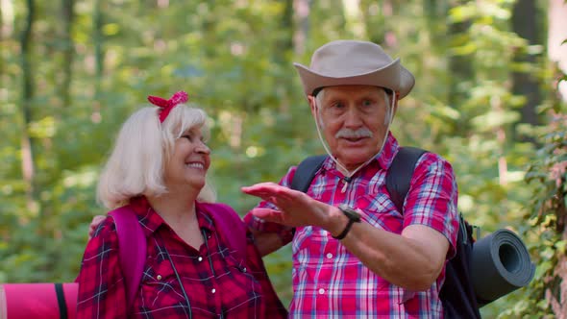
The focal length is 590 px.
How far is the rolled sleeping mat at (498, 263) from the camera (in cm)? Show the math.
Edges: (470, 279), (528, 252)
Real span ≈ 27.7 cm
Span in the image = sqrt((528 - 470)^2 + (279 - 252)^2) = 64 px
Distance from the camera = focal length * real span / span in the image = 590 * 27.7 / 64 = 255.4 cm
